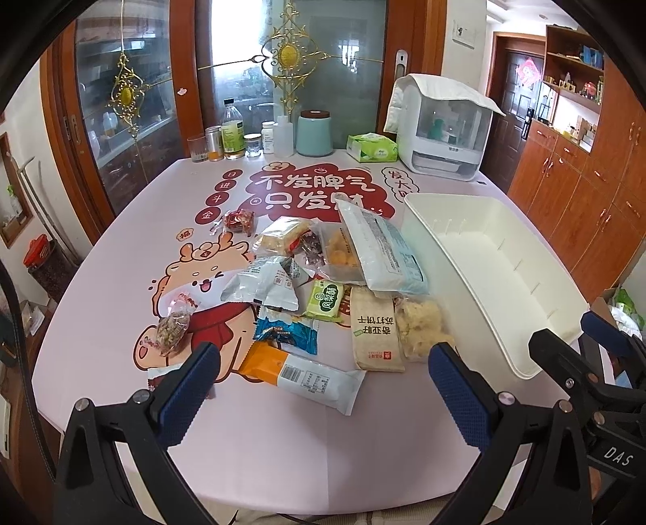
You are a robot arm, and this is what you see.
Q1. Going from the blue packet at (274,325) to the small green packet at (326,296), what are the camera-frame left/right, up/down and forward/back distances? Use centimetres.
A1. 6 cm right, 3 cm up and 5 cm forward

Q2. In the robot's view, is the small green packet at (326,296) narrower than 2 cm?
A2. no

